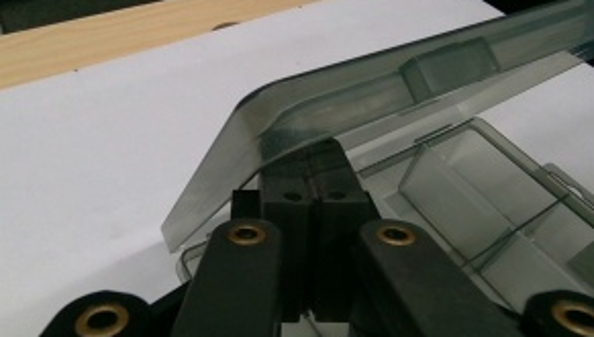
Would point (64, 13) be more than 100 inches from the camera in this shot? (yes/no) no
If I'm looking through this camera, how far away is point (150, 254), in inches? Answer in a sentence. Its depth is about 8.8 inches.
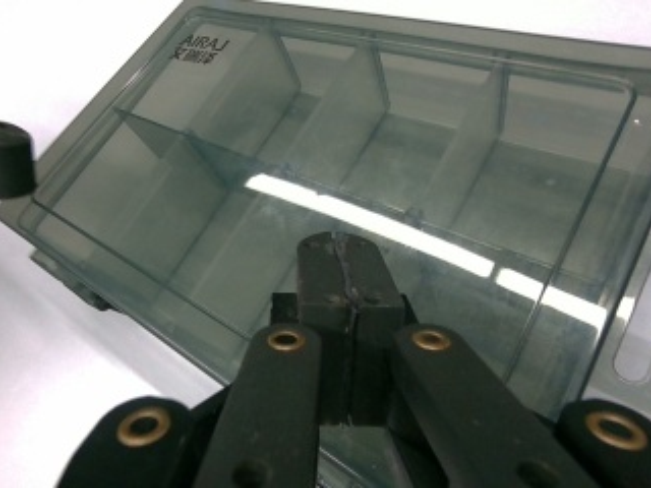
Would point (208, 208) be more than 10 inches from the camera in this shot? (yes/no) no
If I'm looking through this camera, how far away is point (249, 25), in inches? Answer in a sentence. Its depth is about 7.7 inches.
